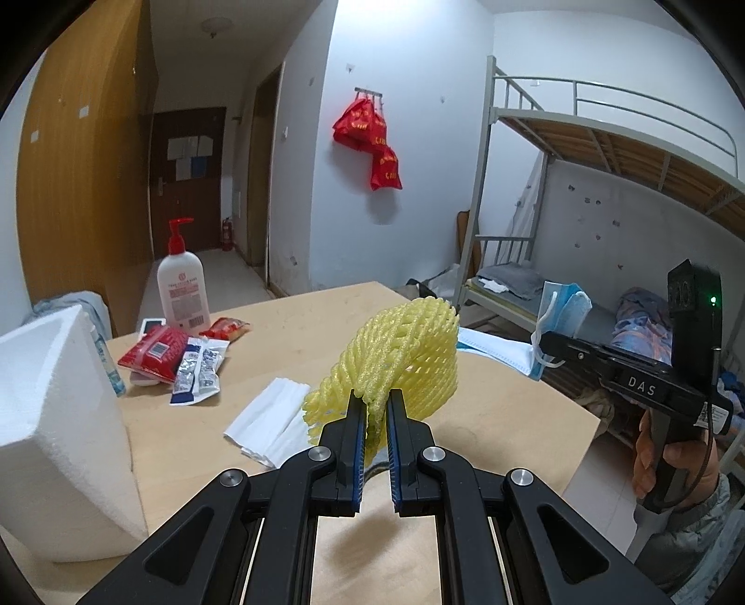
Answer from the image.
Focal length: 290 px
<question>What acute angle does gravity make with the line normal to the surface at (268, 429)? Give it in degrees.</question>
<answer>8</answer>
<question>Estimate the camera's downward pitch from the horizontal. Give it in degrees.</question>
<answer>24</answer>
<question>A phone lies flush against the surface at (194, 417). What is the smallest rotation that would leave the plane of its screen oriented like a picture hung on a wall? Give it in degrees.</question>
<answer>90</answer>
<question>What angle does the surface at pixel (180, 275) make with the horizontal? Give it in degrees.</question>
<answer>86</answer>
